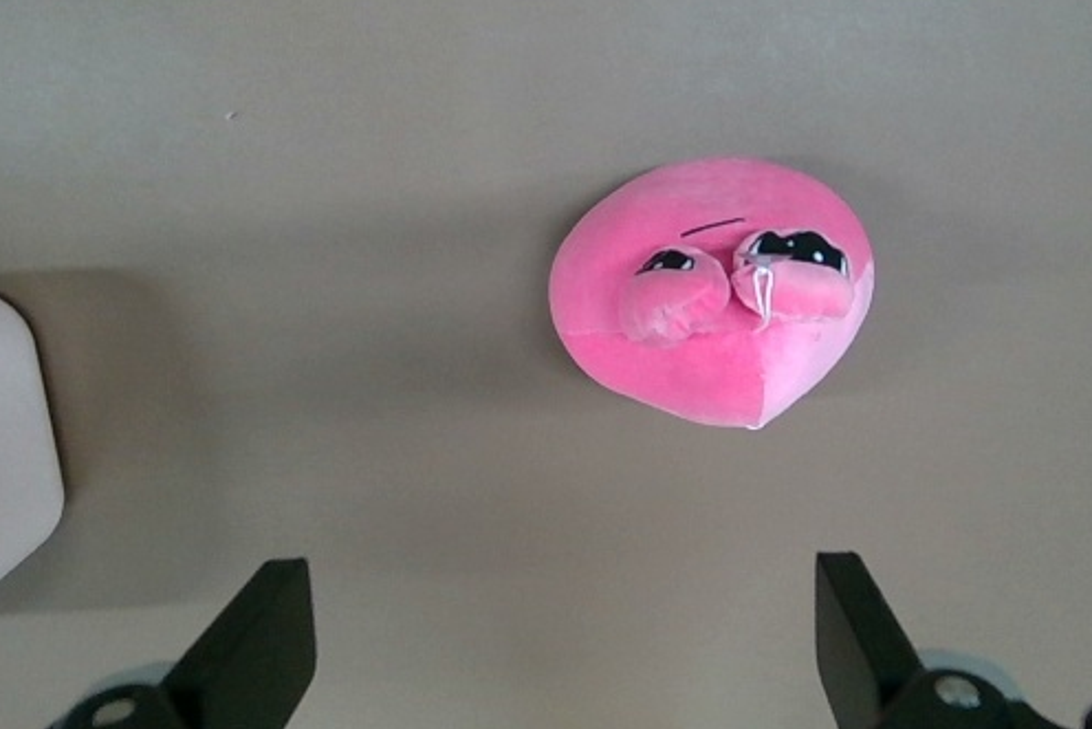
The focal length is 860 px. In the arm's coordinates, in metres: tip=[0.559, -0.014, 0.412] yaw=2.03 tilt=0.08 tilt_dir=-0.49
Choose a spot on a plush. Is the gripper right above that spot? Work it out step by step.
Plush: at (712, 287)
Spot straight below the gripper: (625, 303)
Gap right in the picture ~ 0.039 m
Gap up in the picture ~ 0.010 m
Picture right, in the arm's axes = (cos(yaw), sin(yaw)) = (cos(2.03), sin(2.03)) = (-0.443, 0.896)
Picture up, in the arm's axes = (-sin(yaw), cos(yaw)) = (-0.896, -0.443)
Move = gap right * picture right + gap up * picture up = 0.039 * (-0.443, 0.896) + 0.010 * (-0.896, -0.443) = (-0.026, 0.031) m
Goal = tip + move = (0.559, -0.014) + (-0.026, 0.031) = (0.533, 0.017) m
Distance to move = sqrt((-0.026)**2 + 0.031**2) = 0.040 m
Lined up (within 0.02 m)? 0.040 >= 0.02, so no
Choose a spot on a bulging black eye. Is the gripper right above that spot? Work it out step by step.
Bulging black eye: at (668, 263)
Spot straight below the gripper: (625, 303)
Gap right in the picture ~ 0.020 m
Gap up in the picture ~ 0.018 m
Picture right, in the arm's axes = (cos(yaw), sin(yaw)) = (cos(2.03), sin(2.03)) = (-0.443, 0.896)
Picture up, in the arm's axes = (-sin(yaw), cos(yaw)) = (-0.896, -0.443)
Move = gap right * picture right + gap up * picture up = 0.020 * (-0.443, 0.896) + 0.018 * (-0.896, -0.443) = (-0.025, 0.010) m
Goal = tip + move = (0.559, -0.014) + (-0.025, 0.010) = (0.534, -0.004) m
Distance to move = sqrt((-0.025)**2 + 0.010**2) = 0.027 m
Lined up (within 0.02 m)? 0.027 >= 0.02, so no
